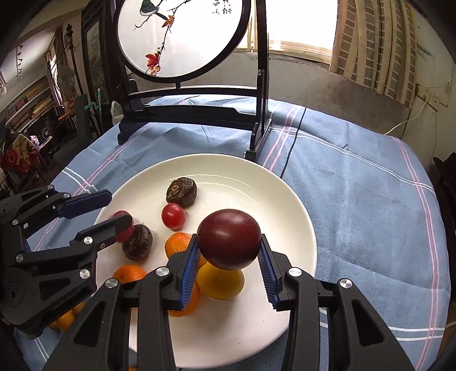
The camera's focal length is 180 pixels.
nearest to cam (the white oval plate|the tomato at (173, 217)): the white oval plate
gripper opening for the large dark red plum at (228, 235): 3.9 centimeters
